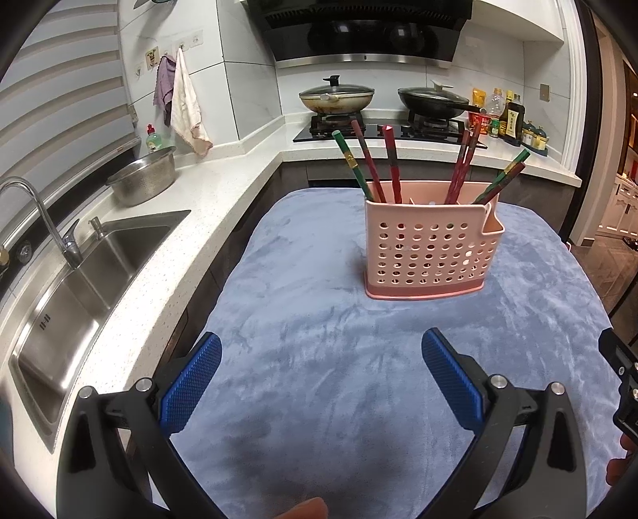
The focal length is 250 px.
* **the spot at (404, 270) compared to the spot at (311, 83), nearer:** spot at (404, 270)
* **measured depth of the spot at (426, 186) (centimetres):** 27.9
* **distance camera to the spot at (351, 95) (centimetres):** 78.3
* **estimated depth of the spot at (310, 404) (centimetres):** 22.5
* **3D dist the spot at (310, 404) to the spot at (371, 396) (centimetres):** 6.4
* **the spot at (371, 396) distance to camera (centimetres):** 22.6
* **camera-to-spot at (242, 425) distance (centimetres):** 20.7
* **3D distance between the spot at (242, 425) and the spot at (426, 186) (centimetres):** 35.2
